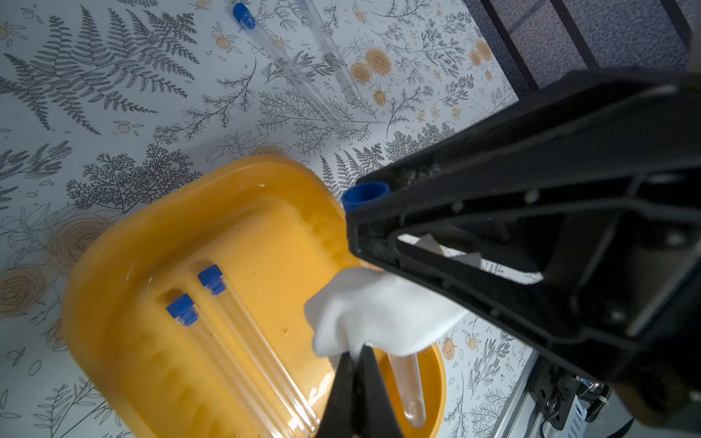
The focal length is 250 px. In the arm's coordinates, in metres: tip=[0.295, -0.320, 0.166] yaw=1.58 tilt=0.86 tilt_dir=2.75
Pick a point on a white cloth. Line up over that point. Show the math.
White cloth: at (379, 307)
Where the gripper would land: (288, 325)
Gap right in the picture: about 0.006 m
Gap up in the picture: about 0.017 m
Picture right, in the arm's axes = (cos(yaw), sin(yaw)) = (cos(1.58), sin(1.58)) = (-0.009, 1.000)
Picture up, in the arm's axes = (-sin(yaw), cos(yaw)) = (-1.000, -0.009)
Move = gap right * picture right + gap up * picture up = 0.006 * (-0.009, 1.000) + 0.017 * (-1.000, -0.009) = (-0.017, 0.006) m
Target = tip + move = (0.295, -0.320) + (-0.017, 0.006) = (0.278, -0.314) m
Distance to move = sqrt((-0.017)^2 + 0.006^2) = 0.018 m
Already lined up (within 0.02 m)? 0.018 < 0.02, so yes
